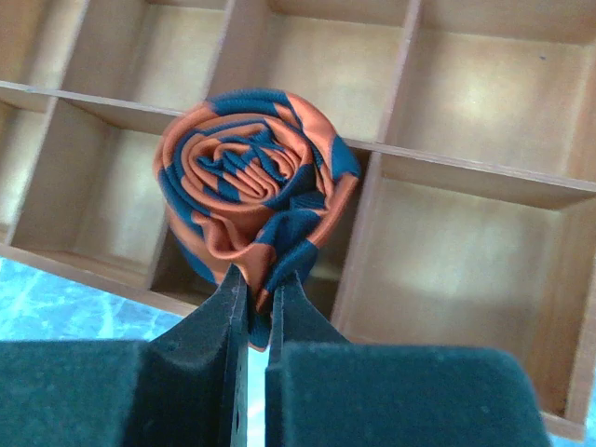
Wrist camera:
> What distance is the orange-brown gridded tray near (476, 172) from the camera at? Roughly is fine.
0.16 m
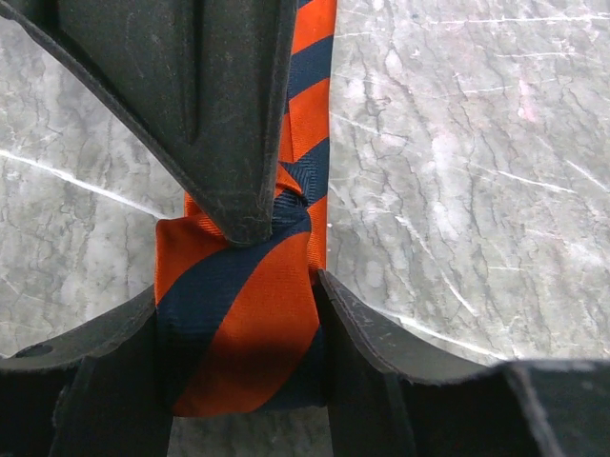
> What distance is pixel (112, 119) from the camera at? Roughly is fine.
0.17 m
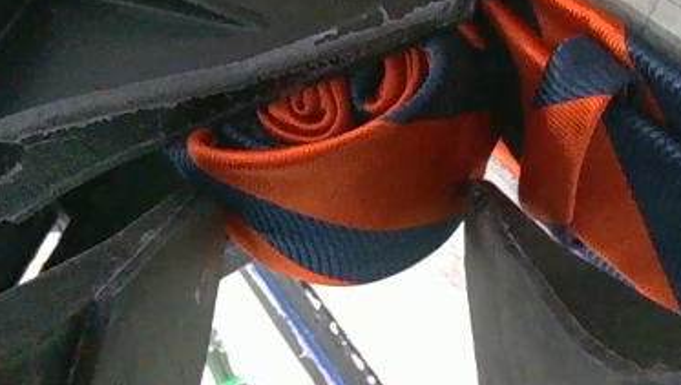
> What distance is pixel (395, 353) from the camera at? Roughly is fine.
0.33 m
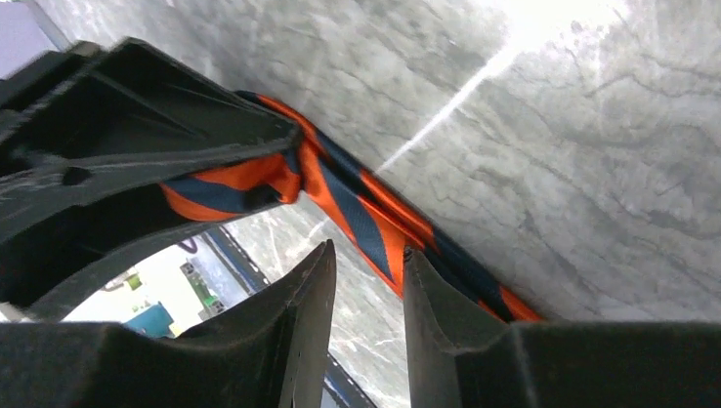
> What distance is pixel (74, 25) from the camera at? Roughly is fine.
0.48 m
